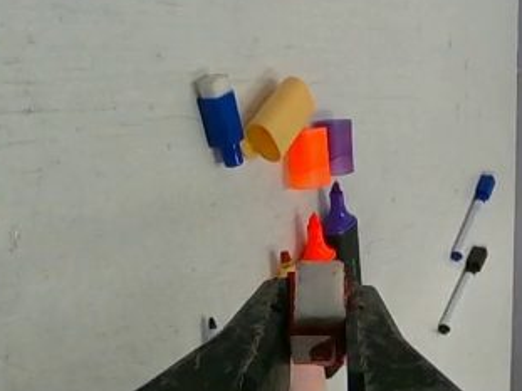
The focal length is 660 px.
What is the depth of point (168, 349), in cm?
28.2
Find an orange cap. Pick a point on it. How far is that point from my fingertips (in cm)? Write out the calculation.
Where the fingertips would meet: at (321, 298), depth ≈ 14.9 cm
Orange cap: at (307, 158), depth ≈ 34.3 cm
Ahead = object depth - fingertip depth = 34.3 - 14.9 = 19.4 cm
Right of the fingertips ≈ -1.4 cm
Down from the fingertips ≈ -5.1 cm
Straight-line distance = √(ahead² + right² + down²) = √(19.4² + (-1.4)² + (-5.1)²) = 20.1 cm
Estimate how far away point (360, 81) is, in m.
0.409
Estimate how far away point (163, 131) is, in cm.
26.8
